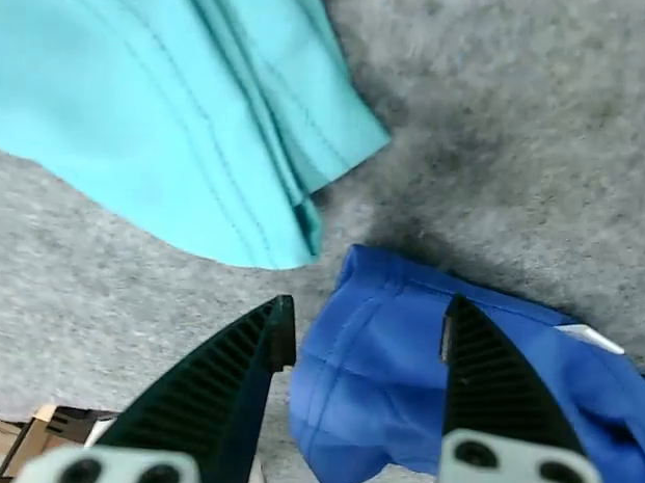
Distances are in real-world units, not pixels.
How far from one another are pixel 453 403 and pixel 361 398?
73 mm

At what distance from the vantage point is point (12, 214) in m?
0.153

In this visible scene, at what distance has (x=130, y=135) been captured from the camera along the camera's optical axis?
4.23 inches

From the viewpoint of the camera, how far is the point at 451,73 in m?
0.113

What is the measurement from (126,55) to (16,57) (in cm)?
2.1

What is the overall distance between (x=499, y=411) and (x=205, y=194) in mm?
81

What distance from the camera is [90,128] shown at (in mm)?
106

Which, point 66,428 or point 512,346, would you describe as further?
point 66,428

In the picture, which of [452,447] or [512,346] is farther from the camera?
[512,346]

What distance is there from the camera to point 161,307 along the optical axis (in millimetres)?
184

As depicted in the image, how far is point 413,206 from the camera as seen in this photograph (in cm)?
14.1

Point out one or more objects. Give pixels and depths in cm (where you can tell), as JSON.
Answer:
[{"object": "teal shirt", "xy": [169, 114], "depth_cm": 10.3}, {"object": "blue shirt", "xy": [386, 343]}]

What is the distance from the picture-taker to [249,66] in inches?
3.95

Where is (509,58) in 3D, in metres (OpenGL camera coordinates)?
(0.043, 0.042, -0.110)

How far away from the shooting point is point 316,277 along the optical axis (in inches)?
6.53

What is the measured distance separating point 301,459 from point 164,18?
0.257 m

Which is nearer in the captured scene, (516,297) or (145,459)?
(145,459)

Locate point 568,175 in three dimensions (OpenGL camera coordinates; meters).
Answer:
(0.067, 0.018, -0.131)
